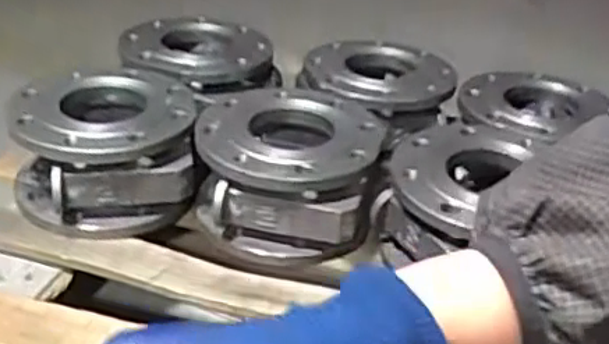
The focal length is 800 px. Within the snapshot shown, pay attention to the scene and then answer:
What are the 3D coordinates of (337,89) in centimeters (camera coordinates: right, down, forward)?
(4.3, -10.6, 102.3)

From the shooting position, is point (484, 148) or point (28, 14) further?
point (28, 14)

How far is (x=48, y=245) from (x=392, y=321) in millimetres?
681

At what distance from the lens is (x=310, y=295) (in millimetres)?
879

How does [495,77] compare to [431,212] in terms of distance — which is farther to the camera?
[495,77]

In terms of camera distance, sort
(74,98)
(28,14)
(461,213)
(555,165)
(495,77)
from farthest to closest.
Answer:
(28,14) → (495,77) → (74,98) → (461,213) → (555,165)

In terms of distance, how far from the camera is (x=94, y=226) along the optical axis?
2.913 feet

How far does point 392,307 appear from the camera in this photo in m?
0.274

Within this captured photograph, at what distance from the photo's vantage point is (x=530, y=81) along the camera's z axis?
111.0 cm

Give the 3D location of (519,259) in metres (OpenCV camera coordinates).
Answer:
(0.080, 0.033, 0.293)

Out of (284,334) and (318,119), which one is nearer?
(284,334)

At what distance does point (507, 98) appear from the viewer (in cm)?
106.9

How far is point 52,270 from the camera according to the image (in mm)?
861

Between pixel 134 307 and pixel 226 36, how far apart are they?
0.419 meters

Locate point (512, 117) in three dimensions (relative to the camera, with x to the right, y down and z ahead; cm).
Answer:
(26.8, -7.0, 102.0)

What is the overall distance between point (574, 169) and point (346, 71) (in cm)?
78.3

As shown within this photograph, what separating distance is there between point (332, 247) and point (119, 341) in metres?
0.621

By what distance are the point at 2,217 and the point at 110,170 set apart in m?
0.150

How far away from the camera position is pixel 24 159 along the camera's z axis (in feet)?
3.160

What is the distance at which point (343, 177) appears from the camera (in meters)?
0.852

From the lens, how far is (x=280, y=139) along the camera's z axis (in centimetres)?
104.6

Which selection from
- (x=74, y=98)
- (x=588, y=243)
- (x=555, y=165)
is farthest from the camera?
(x=74, y=98)

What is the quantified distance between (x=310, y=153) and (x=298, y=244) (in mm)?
102
